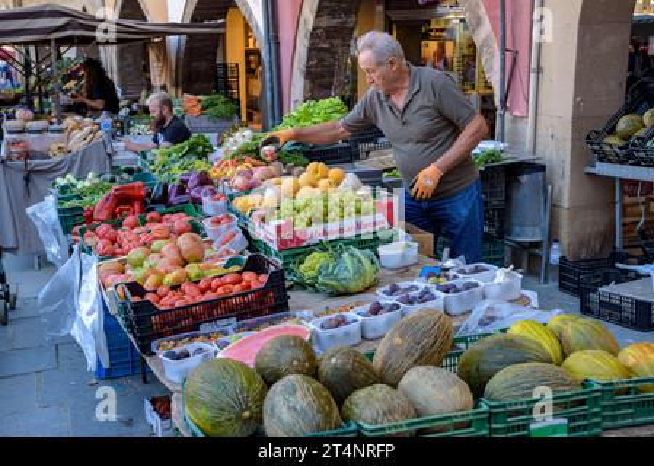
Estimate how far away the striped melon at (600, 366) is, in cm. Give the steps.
Edges: (561, 365), (627, 368)
Real size ~ 20.1 cm
Size in pixels = sqrt((627 - 561)**2 + (368 - 365)**2) = 66 px
Focal length ~ 780 px
Depth = focal length * real size / size in pixels = 780 * 20.1 / 66 = 237.5 cm
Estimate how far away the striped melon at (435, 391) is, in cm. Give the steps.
Edges: (398, 391), (471, 391)
Real size ~ 20.5 cm
Size in pixels = 471 - 398 = 73 px
Depth = focal length * real size / size in pixels = 780 * 20.5 / 73 = 219.0 cm
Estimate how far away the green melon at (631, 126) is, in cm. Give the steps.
Edges: (615, 126), (643, 126)
Real size ~ 21.9 cm
Size in pixels = 643 - 615 = 28 px
Depth = focal length * real size / size in pixels = 780 * 21.9 / 28 = 610.1 cm
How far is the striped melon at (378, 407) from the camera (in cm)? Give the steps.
Edges: (342, 415), (410, 402)
Real size ~ 19.2 cm
Size in pixels = sqrt((410 - 342)**2 + (415 - 402)**2) = 69 px
Depth = focal length * real size / size in pixels = 780 * 19.2 / 69 = 217.0 cm
